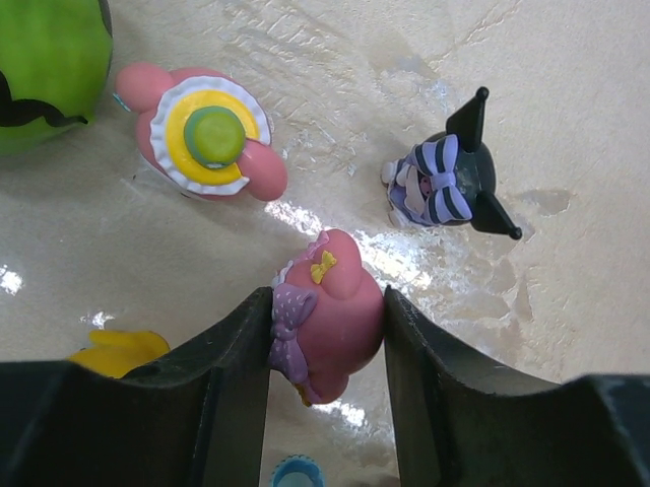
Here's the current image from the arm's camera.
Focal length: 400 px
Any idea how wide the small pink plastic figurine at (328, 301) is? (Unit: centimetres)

It measures about 4.5 centimetres.

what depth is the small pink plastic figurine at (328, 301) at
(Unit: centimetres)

About 12.7 centimetres.

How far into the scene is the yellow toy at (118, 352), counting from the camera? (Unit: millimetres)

Around 131 millimetres.

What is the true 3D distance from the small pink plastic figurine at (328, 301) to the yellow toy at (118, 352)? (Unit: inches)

2.8 inches or so.

